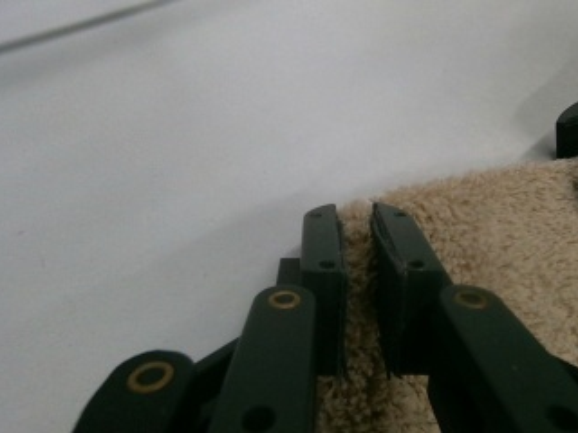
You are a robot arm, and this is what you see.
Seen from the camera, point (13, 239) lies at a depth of 3.9 in.
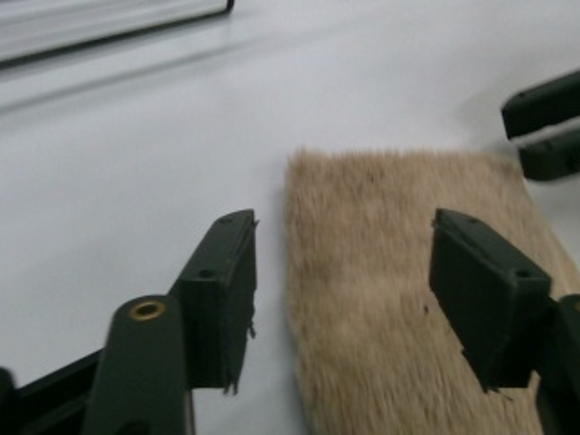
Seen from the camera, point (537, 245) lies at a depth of 6.9 in.
